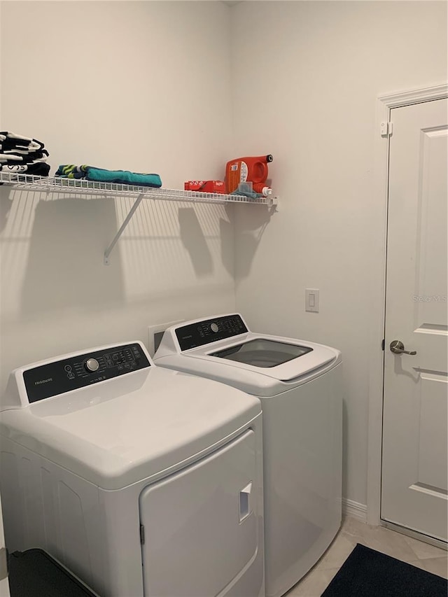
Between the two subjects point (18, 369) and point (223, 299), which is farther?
point (223, 299)

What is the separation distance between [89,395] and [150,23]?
1.72 m

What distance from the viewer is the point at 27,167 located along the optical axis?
59.9 inches

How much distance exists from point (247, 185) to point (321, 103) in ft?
1.79

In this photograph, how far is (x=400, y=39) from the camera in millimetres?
2041

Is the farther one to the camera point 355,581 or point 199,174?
point 199,174

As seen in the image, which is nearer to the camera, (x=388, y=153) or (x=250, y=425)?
(x=250, y=425)

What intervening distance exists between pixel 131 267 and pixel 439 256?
1403mm

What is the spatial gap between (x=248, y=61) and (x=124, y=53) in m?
0.80

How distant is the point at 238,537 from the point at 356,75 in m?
2.06

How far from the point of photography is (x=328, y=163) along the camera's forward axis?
233cm

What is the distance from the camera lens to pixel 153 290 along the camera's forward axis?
7.45 ft

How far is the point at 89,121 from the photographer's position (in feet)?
6.33

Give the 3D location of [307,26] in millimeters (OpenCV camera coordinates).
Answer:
(421, -1366, 2312)

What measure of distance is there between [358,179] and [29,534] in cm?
201

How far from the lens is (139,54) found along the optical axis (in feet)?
6.97

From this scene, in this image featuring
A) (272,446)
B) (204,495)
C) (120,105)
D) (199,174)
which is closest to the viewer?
(204,495)

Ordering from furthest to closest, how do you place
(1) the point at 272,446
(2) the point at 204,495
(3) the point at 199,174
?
(3) the point at 199,174, (1) the point at 272,446, (2) the point at 204,495

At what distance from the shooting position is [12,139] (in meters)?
1.47

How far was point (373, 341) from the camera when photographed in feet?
7.42

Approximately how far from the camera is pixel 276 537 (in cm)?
180

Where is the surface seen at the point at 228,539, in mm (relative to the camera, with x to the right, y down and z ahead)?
(15, 789, 1506)

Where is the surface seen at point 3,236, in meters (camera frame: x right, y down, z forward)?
(-0.80, -0.23, 1.68)
